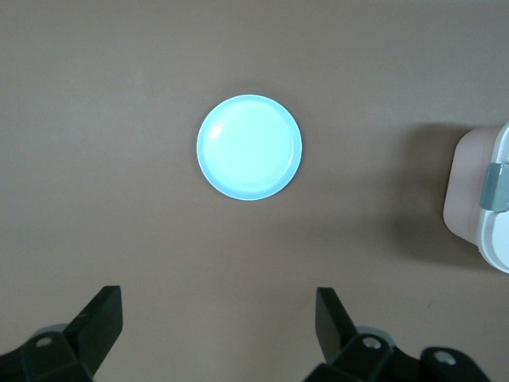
Looking at this frame, should the TCP go left to align with the light blue plate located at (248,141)? (Y/N) N
In this camera frame, is the light blue plate above or below where the gripper is pointing, i.e. should it move up or down? Go up to aim at the light blue plate.
If the hand keeps moving straight where it points, how far until the fingertips are level with the light blue plate (mm)? 439 millimeters from the fingertips.
